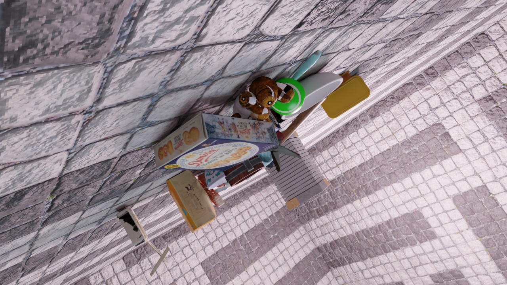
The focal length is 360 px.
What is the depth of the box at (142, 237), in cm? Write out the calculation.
Edges: (118, 206), (155, 272)
Actual size ≈ 19.4 cm
Size in the image = √((155 - 118)² + (272 - 206)²) = 76 px
Depth = focal length × actual size / size in the image = 360 × 19.4 / 76 = 91.9 cm
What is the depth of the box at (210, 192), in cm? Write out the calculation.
Edges: (198, 175), (220, 206)
Actual size ≈ 10.8 cm
Size in the image = √((220 - 198)² + (206 - 175)²) = 38 px
Depth = focal length × actual size / size in the image = 360 × 10.8 / 38 = 102.3 cm
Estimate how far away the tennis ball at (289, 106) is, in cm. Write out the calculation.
Edges: (288, 77), (288, 115)
Actual size ≈ 6.6 cm
Size in the image = 115 - 77 = 38 px
Depth = focal length × actual size / size in the image = 360 × 6.6 / 38 = 62.5 cm
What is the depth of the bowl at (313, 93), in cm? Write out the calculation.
Edges: (281, 117), (342, 77)
Actual size ≈ 15.2 cm
Size in the image = √((342 - 281)² + (117 - 77)²) = 73 px
Depth = focal length × actual size / size in the image = 360 × 15.2 / 73 = 75.0 cm
